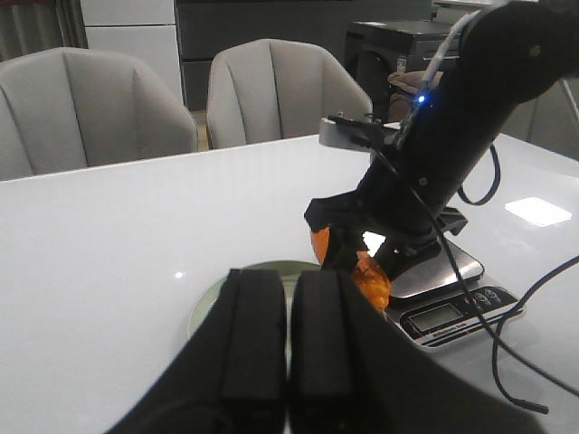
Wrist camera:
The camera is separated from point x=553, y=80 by 28.0 cm.
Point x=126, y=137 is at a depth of 110.3 cm.
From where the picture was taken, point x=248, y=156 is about 90.6 cm away.
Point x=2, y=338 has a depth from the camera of 45.7 cm.
